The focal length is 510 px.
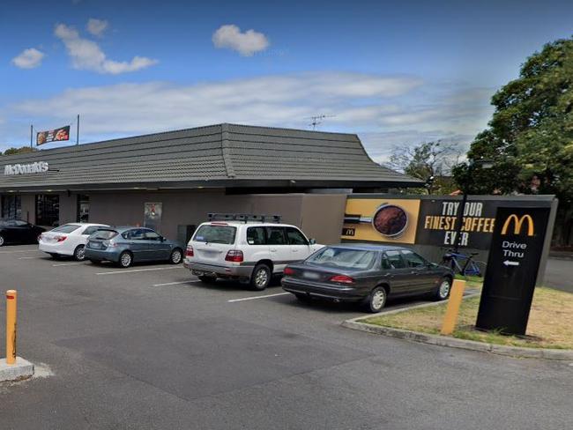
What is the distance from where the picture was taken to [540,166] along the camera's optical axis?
2772cm

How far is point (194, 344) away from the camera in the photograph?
7324 mm

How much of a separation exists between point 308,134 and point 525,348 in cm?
1842

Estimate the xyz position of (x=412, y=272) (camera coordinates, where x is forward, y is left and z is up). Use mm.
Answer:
(11344, -2792, -1283)

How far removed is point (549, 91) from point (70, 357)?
3215 cm

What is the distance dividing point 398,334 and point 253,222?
595 centimetres

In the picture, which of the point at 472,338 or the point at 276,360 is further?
the point at 472,338

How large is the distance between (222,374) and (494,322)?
4.93 meters

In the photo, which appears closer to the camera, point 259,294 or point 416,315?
point 416,315

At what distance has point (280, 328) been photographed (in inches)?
343

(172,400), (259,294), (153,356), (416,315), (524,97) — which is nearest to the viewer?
(172,400)

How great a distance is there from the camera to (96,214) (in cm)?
2838

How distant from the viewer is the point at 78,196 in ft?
97.0

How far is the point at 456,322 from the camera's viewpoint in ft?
30.3

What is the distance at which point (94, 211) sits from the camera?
28.5 m

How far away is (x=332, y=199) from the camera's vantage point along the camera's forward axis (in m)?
20.0

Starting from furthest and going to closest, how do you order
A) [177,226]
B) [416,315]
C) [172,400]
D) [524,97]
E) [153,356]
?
[524,97] > [177,226] > [416,315] > [153,356] > [172,400]

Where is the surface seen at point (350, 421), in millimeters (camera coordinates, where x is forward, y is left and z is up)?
(4754, -595, -1925)

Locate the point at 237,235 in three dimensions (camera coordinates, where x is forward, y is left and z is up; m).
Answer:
(12.62, 1.21, -0.51)

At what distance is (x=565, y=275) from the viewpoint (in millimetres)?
20828

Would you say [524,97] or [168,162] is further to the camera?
[524,97]

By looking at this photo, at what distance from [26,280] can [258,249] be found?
6.09 metres

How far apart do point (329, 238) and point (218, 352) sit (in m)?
13.4
